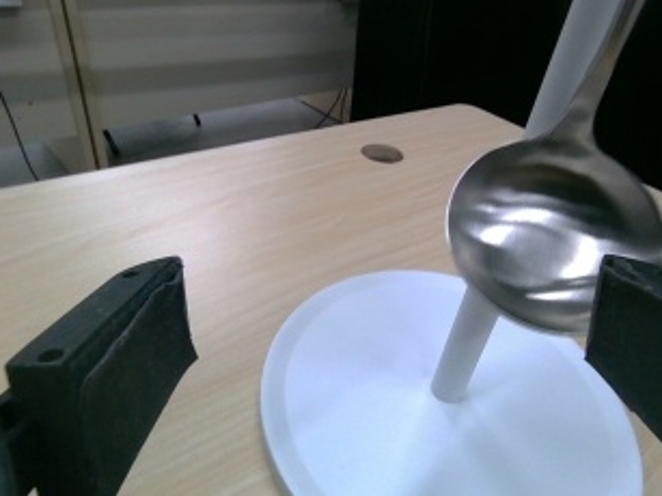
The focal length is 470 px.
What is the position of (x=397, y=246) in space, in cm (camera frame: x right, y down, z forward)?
(5.6, -0.1, 39.0)

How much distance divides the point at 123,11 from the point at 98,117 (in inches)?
11.49

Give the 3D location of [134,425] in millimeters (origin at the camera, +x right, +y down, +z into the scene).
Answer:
(-32, 29, 76)

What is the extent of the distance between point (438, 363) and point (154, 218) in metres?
0.26

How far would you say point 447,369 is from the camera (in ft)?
0.81

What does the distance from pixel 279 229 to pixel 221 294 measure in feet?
0.29

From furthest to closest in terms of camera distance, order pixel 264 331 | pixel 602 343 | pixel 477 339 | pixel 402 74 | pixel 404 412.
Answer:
pixel 402 74 → pixel 264 331 → pixel 404 412 → pixel 477 339 → pixel 602 343

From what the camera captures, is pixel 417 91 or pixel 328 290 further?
pixel 417 91

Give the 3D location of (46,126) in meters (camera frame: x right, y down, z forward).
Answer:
(-0.759, -0.325, 1.262)

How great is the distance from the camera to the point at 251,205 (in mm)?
416

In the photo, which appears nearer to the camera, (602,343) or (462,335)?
(602,343)

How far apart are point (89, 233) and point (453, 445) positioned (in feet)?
0.98

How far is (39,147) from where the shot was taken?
5.357ft

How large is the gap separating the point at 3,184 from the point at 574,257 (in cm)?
168.3

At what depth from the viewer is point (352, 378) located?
0.878 ft

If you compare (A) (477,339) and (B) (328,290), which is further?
(B) (328,290)

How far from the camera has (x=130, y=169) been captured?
44.5 centimetres

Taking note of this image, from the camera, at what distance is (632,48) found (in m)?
1.07

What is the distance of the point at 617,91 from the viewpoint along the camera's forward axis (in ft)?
3.67

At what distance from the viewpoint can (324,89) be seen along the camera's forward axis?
186.2 cm

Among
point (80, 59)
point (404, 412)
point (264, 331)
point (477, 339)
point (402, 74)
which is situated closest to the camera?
point (477, 339)

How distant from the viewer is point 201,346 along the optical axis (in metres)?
0.29

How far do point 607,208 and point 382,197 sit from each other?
310 millimetres
